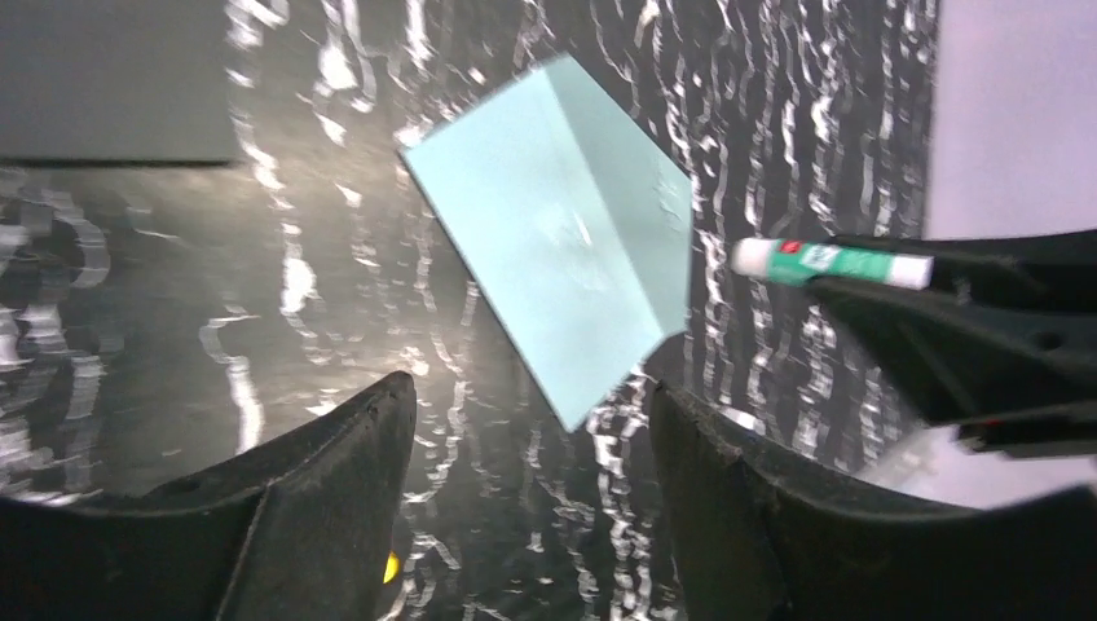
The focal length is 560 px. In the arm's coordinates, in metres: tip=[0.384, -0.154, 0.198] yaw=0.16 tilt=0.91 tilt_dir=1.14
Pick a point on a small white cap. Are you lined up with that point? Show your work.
Small white cap: pixel (752, 251)
Spot straight below the gripper: (331, 303)
Gap right in the picture: about 0.150 m
Gap up in the picture: about 0.031 m
Picture right, in the arm's axes = (cos(yaw), sin(yaw)) = (cos(0.16), sin(0.16)) = (0.987, 0.159)
Picture up, in the arm's axes = (-sin(yaw), cos(yaw)) = (-0.159, 0.987)
Move = gap right * picture right + gap up * picture up = 0.150 * (0.987, 0.159) + 0.031 * (-0.159, 0.987) = (0.143, 0.054) m
New position = tip + move = (0.384, -0.154) + (0.143, 0.054) = (0.527, -0.100) m
Length of the move = sqrt(0.143^2 + 0.054^2) = 0.153 m
Lined up (within 0.02 m)? 0.153 >= 0.02, so no
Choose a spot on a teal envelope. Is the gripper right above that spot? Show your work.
Teal envelope: pixel (558, 193)
Spot straight below the gripper: (331, 303)
Gap right in the picture: about 0.145 m
Gap up in the picture: about 0.063 m
Picture right, in the arm's axes = (cos(yaw), sin(yaw)) = (cos(0.16), sin(0.16)) = (0.987, 0.159)
Picture up, in the arm's axes = (-sin(yaw), cos(yaw)) = (-0.159, 0.987)
Move = gap right * picture right + gap up * picture up = 0.145 * (0.987, 0.159) + 0.063 * (-0.159, 0.987) = (0.133, 0.085) m
New position = tip + move = (0.384, -0.154) + (0.133, 0.085) = (0.517, -0.069) m
Length of the move = sqrt(0.133^2 + 0.085^2) = 0.158 m
Lined up (within 0.02 m)? 0.158 >= 0.02, so no
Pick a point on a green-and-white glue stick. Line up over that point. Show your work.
Green-and-white glue stick: pixel (787, 261)
Spot straight below the gripper: (331, 303)
Gap right in the picture: about 0.152 m
Gap up in the picture: about 0.026 m
Picture right, in the arm's axes = (cos(yaw), sin(yaw)) = (cos(0.16), sin(0.16)) = (0.987, 0.159)
Picture up, in the arm's axes = (-sin(yaw), cos(yaw)) = (-0.159, 0.987)
Move = gap right * picture right + gap up * picture up = 0.152 * (0.987, 0.159) + 0.026 * (-0.159, 0.987) = (0.146, 0.050) m
New position = tip + move = (0.384, -0.154) + (0.146, 0.050) = (0.530, -0.104) m
Length of the move = sqrt(0.146^2 + 0.050^2) = 0.154 m
Lined up to begin with (within 0.02 m)? 0.154 >= 0.02, so no
